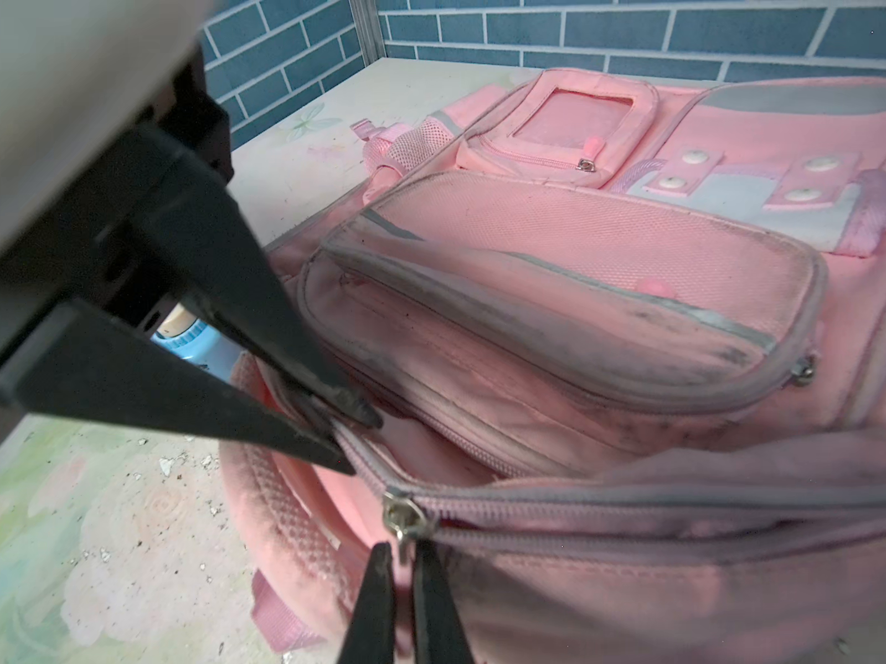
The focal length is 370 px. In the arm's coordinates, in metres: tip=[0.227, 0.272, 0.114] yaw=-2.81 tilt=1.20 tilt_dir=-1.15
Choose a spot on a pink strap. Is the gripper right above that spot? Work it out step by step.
Pink strap: at (285, 639)
Where the gripper would land: (395, 561)
Gap right in the image: about -0.078 m
Gap up in the image: about -0.004 m
Image right, in the arm's axes = (cos(yaw), sin(yaw)) = (cos(-2.81), sin(-2.81)) = (-0.946, -0.326)
Image up, in the arm's axes = (-sin(yaw), cos(yaw)) = (0.326, -0.946)
Move = gap right * image right + gap up * image up = -0.078 * (-0.946, -0.326) + (-0.004) * (0.326, -0.946) = (0.072, 0.029) m
Goal = tip + move = (0.227, 0.272) + (0.072, 0.029) = (0.299, 0.301) m
Length of the move = sqrt(0.072^2 + 0.029^2) = 0.078 m
Lined up (within 0.02 m)? 0.078 >= 0.02, so no
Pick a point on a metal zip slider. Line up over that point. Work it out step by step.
Metal zip slider: at (407, 522)
Where the gripper would land: (395, 561)
Gap right in the image: about 0.005 m
Gap up in the image: about 0.006 m
Image right, in the arm's axes = (cos(yaw), sin(yaw)) = (cos(-2.81), sin(-2.81)) = (-0.946, -0.326)
Image up, in the arm's axes = (-sin(yaw), cos(yaw)) = (0.326, -0.946)
Move = gap right * image right + gap up * image up = 0.005 * (-0.946, -0.326) + 0.006 * (0.326, -0.946) = (-0.003, -0.007) m
Goal = tip + move = (0.227, 0.272) + (-0.003, -0.007) = (0.224, 0.265) m
Length of the move = sqrt((-0.003)^2 + (-0.007)^2) = 0.008 m
Lined up before moving (within 0.02 m)? 0.008 < 0.02, so yes
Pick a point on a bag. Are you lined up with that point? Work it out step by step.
Bag: at (632, 351)
Where the gripper would land: (395, 561)
Gap right in the image: about 0.083 m
Gap up in the image: about 0.063 m
Image right, in the arm's axes = (cos(yaw), sin(yaw)) = (cos(-2.81), sin(-2.81)) = (-0.946, -0.326)
Image up, in the arm's axes = (-sin(yaw), cos(yaw)) = (0.326, -0.946)
Move = gap right * image right + gap up * image up = 0.083 * (-0.946, -0.326) + 0.063 * (0.326, -0.946) = (-0.058, -0.087) m
Goal = tip + move = (0.227, 0.272) + (-0.058, -0.087) = (0.169, 0.185) m
Length of the move = sqrt((-0.058)^2 + (-0.087)^2) = 0.105 m
Lined up (within 0.02 m)? 0.105 >= 0.02, so no
